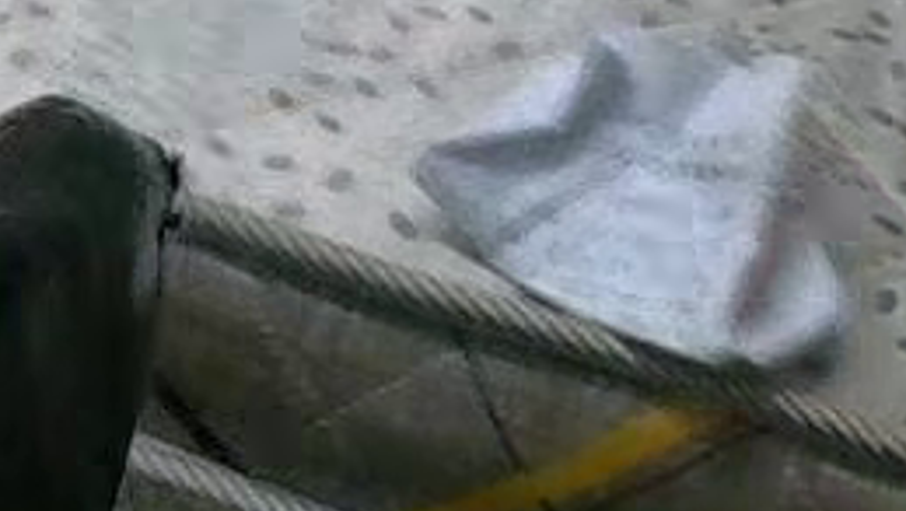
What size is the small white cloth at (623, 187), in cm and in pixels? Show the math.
True span: about 11.9 cm
Endpoints: (425, 154), (853, 227)
Span in the image = sqrt((853 - 425)^2 + (227 - 154)^2) = 434 px
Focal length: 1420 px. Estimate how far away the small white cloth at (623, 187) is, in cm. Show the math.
Distance from the camera = focal length * true span / span in the image = 1420 * 11.9 / 434 = 38.9 cm
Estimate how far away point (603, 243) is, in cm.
35.4
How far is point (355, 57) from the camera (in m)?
0.41
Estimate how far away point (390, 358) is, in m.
0.35
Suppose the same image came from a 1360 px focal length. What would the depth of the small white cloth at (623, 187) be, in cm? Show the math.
Distance from the camera = focal length * true span / span in the image = 1360 * 11.9 / 434 = 37.3 cm
